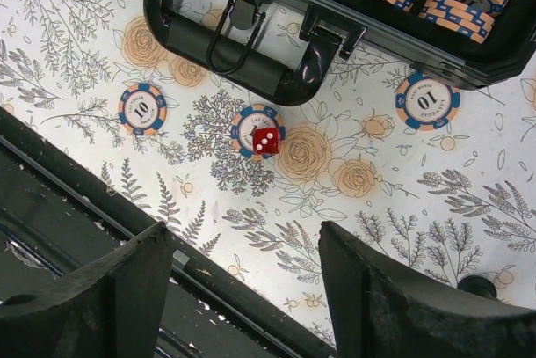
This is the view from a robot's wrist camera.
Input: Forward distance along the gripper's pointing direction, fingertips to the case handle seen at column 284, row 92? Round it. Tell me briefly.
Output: Looks like 5 inches.
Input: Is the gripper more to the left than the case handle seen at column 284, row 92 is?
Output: Yes.
